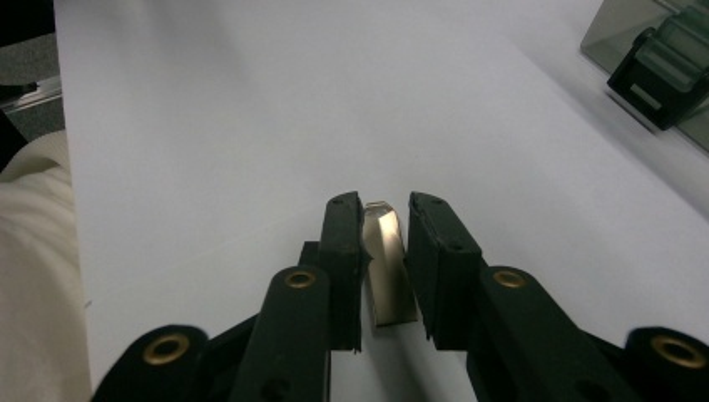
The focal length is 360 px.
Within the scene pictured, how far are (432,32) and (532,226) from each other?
0.332 feet

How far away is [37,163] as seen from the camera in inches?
10.06

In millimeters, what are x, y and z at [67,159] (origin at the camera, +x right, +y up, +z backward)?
(-194, 28, -245)

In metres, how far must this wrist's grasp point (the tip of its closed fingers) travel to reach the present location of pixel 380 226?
0.01

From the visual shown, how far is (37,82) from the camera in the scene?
1.07 metres

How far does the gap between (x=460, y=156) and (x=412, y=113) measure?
27 mm

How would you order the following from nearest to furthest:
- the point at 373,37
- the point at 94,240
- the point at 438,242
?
the point at 438,242 < the point at 94,240 < the point at 373,37

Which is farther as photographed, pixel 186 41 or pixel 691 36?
pixel 186 41

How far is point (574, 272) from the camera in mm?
109

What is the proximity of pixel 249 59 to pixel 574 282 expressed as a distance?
15.4cm

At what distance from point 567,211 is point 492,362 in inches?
3.01

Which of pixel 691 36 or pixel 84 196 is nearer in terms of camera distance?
pixel 691 36

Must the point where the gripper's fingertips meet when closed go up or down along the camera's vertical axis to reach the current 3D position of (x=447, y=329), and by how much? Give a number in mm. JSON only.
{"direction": "down", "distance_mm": 18}

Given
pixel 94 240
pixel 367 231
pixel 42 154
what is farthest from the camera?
pixel 42 154

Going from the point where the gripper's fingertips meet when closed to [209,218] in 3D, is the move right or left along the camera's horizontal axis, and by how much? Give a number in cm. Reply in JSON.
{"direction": "left", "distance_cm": 5.8}

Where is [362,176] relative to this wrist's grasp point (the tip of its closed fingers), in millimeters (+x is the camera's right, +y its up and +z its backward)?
(-6, 17, -18)

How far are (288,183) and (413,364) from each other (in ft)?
0.24

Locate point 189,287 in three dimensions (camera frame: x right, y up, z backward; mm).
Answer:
(-51, -27, -113)

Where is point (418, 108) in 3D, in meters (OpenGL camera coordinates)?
(0.026, 0.037, -0.144)

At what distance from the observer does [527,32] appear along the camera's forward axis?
163mm

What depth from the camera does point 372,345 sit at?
0.10 m

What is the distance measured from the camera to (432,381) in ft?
0.32

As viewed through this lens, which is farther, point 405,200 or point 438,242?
point 405,200

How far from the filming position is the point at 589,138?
0.437 feet

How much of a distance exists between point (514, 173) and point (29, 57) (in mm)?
1613

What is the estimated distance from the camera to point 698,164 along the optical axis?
0.12 metres

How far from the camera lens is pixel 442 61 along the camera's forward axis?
15.7 cm
